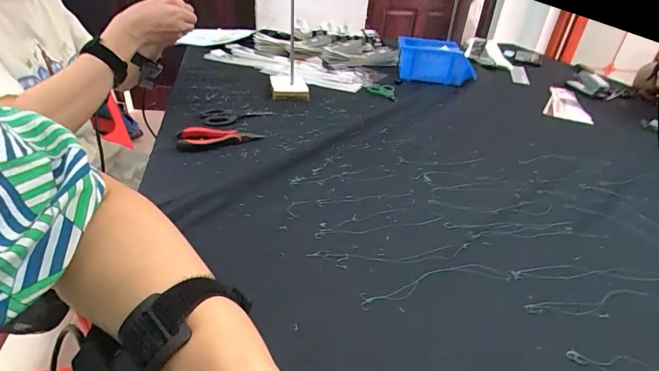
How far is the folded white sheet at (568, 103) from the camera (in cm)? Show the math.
Edge pixels: (542, 110), (594, 122)
True size ≈ 11.8 cm
Apparent size = sqrt((594 - 542)^2 + (122 - 110)^2) = 53 px
Focal length ≈ 370 px
Depth = focal length * true size / apparent size = 370 * 11.8 / 53 = 82.4 cm
